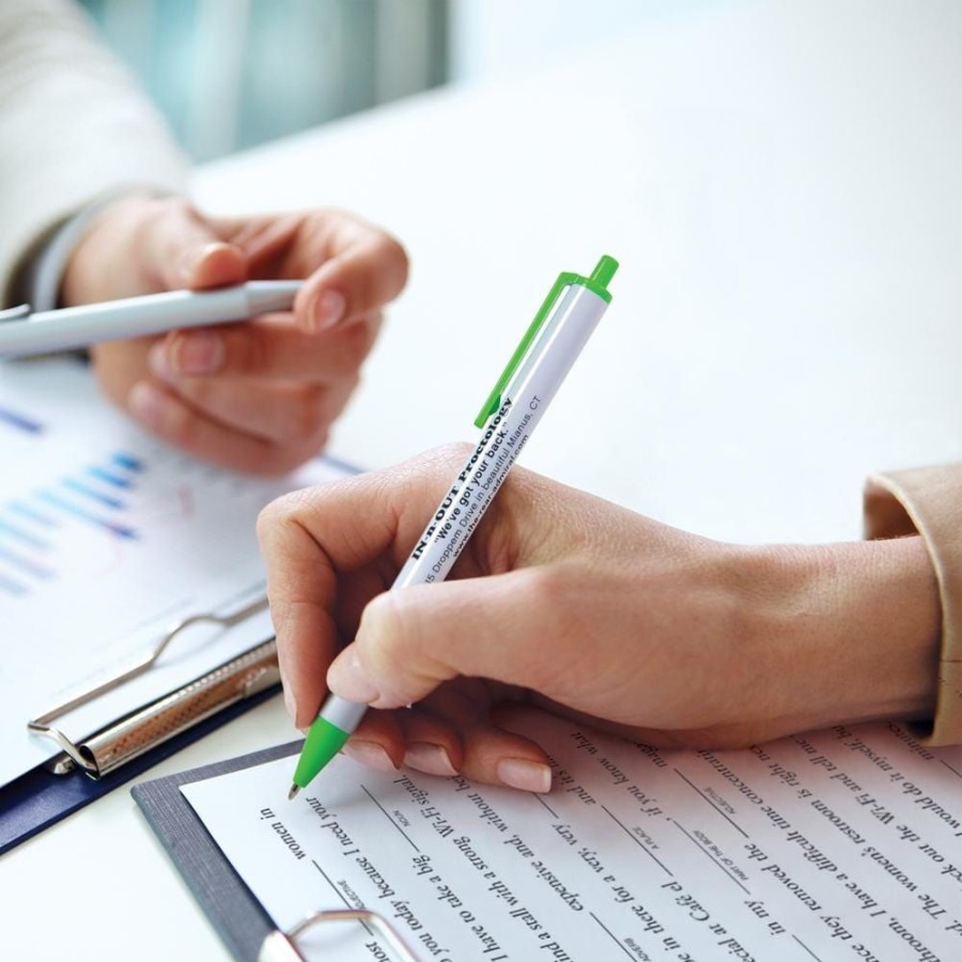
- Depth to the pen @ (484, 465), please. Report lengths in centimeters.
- 40.4 centimeters.
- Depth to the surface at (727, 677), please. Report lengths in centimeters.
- 40.0 centimeters.
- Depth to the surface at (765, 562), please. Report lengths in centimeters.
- 42.0 centimeters.
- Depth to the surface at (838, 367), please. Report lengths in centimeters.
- 57.2 centimeters.
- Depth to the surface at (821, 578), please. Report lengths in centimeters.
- 42.1 centimeters.
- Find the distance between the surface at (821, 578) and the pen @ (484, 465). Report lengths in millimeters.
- 84 millimeters.
